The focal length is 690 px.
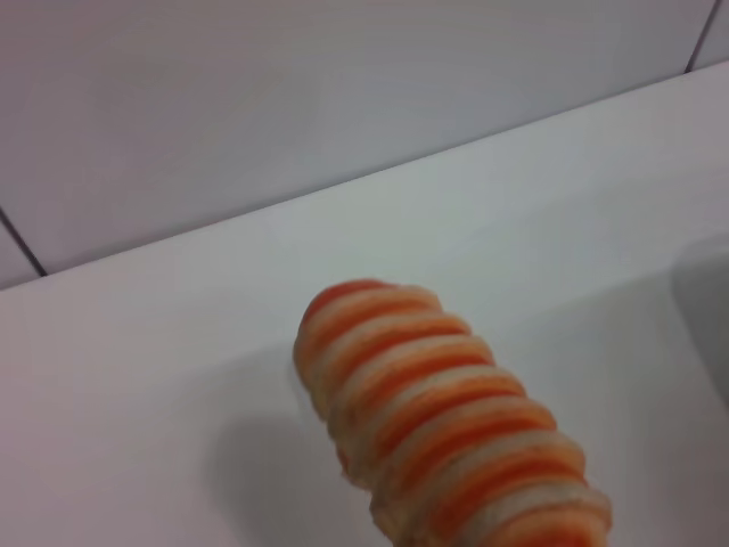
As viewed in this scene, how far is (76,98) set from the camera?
0.937ft

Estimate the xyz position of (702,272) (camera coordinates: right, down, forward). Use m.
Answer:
(0.165, -0.002, 0.336)

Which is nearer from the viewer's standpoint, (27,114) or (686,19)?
(27,114)

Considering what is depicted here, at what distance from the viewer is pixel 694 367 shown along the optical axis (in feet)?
1.020

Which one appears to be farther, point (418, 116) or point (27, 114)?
point (418, 116)

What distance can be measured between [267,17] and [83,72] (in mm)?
76

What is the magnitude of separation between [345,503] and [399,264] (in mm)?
118

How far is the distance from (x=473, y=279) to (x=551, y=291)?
37mm

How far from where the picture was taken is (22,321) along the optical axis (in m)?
0.338

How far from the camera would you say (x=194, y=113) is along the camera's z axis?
0.311m

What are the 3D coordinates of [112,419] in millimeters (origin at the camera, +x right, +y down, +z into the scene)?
(-108, 63, 309)

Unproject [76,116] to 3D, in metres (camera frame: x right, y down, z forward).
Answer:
(-0.117, -0.067, 0.292)

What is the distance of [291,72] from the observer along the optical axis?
31.3cm

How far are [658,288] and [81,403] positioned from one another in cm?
27.2

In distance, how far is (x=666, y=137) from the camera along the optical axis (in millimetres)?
383

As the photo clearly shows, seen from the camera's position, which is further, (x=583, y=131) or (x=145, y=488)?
(x=583, y=131)

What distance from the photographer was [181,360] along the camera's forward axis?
32.2 cm

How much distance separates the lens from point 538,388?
0.309 meters

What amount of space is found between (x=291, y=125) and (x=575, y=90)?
16.6 centimetres

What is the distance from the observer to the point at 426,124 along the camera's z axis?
1.213 feet

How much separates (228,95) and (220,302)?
0.098 meters
